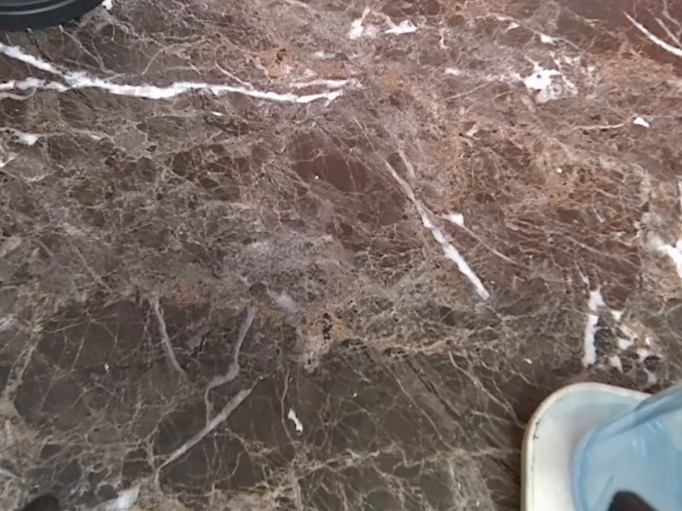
Distance from camera to the spot at (598, 97) minus distance to the spot at (156, 243): what is it?
A: 0.075 m
B: 0.051 m

A

closest to cam between the spot at (472, 191) and the spot at (112, 304)?
A: the spot at (112, 304)
B: the spot at (472, 191)

A

The spot at (549, 12) — depth?
A: 0.075 m
B: 0.164 m
C: 0.777 m
D: 0.357 m

D

